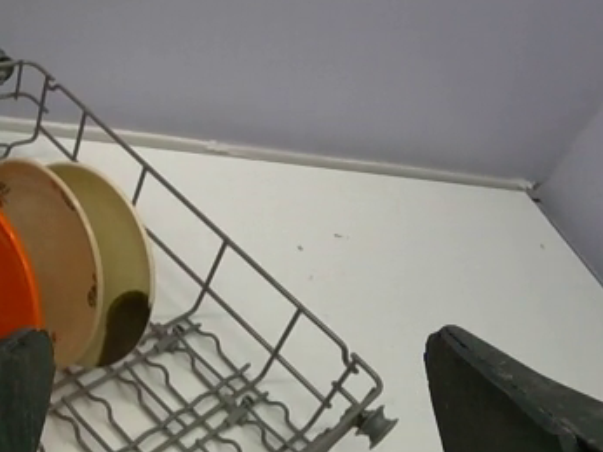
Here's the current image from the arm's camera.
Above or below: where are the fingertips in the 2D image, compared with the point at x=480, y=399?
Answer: above
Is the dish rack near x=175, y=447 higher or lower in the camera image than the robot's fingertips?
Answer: lower
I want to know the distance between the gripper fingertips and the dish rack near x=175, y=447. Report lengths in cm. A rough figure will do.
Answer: 37 cm
